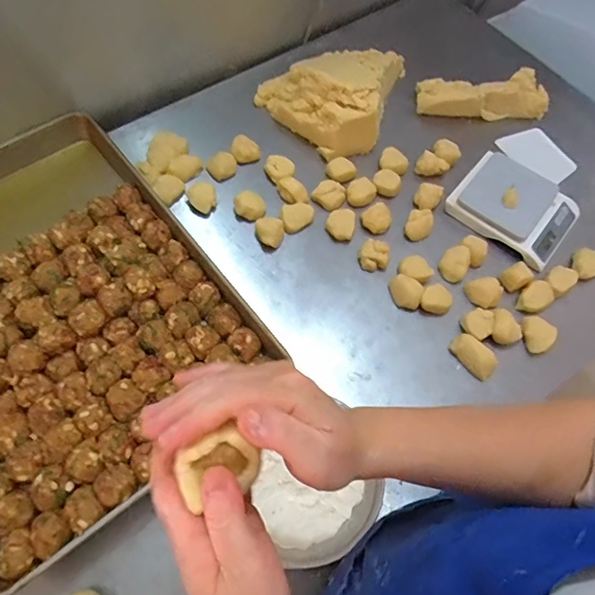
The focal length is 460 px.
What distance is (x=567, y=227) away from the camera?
766 millimetres

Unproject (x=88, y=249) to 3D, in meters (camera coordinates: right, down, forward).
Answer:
(-0.294, -0.067, 0.649)

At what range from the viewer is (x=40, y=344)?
1.883ft

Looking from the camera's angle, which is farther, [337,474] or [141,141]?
[141,141]

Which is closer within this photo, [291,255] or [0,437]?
[0,437]

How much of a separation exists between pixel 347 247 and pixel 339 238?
24 mm

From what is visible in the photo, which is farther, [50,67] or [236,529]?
[50,67]

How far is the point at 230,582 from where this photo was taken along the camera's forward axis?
240mm

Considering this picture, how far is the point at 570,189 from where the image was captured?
780 millimetres

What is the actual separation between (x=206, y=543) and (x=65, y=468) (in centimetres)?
35.0

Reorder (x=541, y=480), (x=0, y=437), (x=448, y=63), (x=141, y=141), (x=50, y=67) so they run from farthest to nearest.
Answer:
(x=448, y=63) > (x=141, y=141) > (x=50, y=67) > (x=0, y=437) > (x=541, y=480)

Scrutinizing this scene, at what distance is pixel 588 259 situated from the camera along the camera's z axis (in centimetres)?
72.3

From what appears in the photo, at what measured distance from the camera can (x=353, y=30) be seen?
3.218 feet

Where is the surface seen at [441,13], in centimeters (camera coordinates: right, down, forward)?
(30.7, -60.7, 98.4)

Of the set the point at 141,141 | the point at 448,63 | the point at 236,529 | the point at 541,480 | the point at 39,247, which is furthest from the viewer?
the point at 448,63

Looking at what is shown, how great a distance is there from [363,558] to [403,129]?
0.75 m

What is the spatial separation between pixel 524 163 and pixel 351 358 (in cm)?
49.2

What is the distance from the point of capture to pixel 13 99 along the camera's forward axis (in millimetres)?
729

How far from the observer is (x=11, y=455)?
1.733 feet

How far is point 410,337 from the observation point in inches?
26.68

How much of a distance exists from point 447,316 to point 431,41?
2.390 feet

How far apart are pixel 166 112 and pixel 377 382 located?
0.63 meters

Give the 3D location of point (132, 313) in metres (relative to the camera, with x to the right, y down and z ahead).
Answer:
(-0.223, 0.022, 0.624)
